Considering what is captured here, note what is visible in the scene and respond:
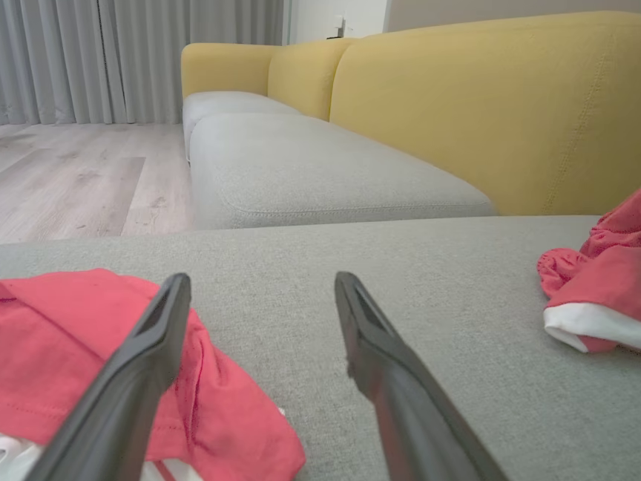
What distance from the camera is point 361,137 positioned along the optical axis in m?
1.19

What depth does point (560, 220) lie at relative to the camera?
587mm

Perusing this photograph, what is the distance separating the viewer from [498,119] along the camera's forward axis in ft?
2.71

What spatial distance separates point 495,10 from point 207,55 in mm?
1902

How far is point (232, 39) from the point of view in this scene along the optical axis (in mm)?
3220

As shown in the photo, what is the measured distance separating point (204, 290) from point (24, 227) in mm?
1271

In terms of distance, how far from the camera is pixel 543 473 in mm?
190

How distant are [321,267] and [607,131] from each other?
643mm

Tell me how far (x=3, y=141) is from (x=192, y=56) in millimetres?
1456

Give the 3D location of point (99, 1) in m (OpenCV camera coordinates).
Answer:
(-1.771, -1.948, 2.713)

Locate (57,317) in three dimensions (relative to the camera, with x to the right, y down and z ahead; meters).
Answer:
(-0.135, 0.039, 0.165)

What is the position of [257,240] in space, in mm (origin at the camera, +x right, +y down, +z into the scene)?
(-70, 0, 396)

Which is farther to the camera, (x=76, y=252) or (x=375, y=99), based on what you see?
(x=375, y=99)

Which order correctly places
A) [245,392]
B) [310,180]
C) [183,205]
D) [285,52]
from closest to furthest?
[245,392] < [310,180] < [183,205] < [285,52]

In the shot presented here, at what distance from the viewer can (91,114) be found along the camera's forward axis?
300.6cm

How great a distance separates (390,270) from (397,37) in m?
1.13

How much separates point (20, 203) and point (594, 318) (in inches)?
69.85

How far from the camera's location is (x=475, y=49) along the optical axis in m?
0.90

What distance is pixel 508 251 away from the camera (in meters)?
0.42

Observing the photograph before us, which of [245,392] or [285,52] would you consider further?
[285,52]

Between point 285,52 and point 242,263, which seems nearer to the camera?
point 242,263

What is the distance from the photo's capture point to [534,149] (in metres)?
0.75

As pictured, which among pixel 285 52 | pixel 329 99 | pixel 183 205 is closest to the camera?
pixel 183 205
